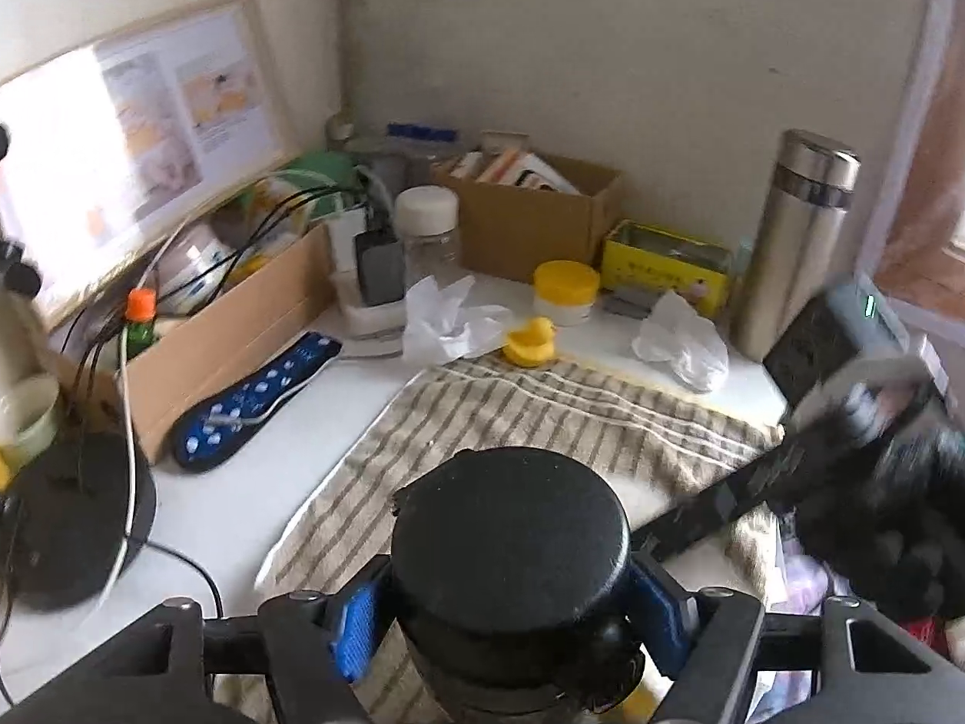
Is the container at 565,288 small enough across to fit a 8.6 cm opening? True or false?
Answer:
True
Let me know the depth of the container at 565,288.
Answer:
56.2 cm
